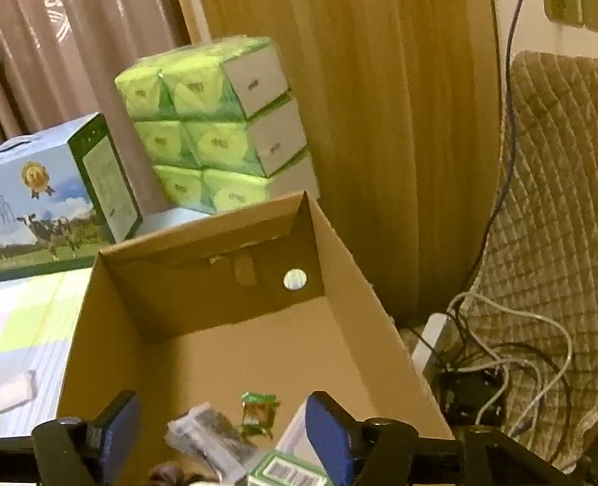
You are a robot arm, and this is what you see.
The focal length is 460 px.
Input: i need the depth for the point at (63, 46)
(Unit: centimetres)
Output: About 122.2 cm
Input: Give me the range from the camera to the point at (161, 196). (Unit: centimetres)
Output: About 77.4 cm
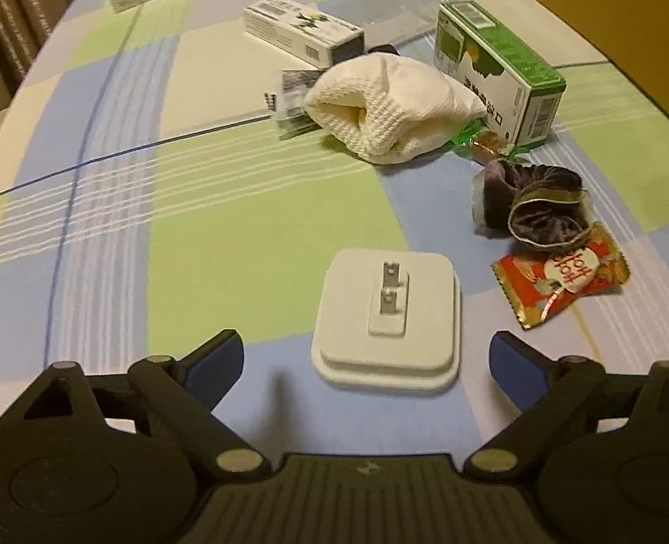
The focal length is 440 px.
Input: i need the depth for the point at (504, 153)
(Unit: centimetres)
Output: About 24.2 cm
Input: Give me the range from the camera to the point at (385, 152). (Unit: centimetres)
Output: About 24.3 cm
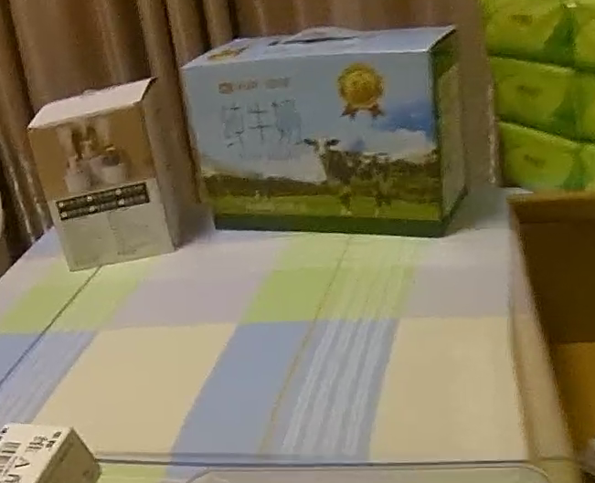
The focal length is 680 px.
Input: i need the depth for the point at (320, 149)
(Unit: centimetres)
Output: About 71.0 cm
Input: Give me the range from the camera to the point at (364, 287). (Unit: centimetres)
Output: About 63.9 cm
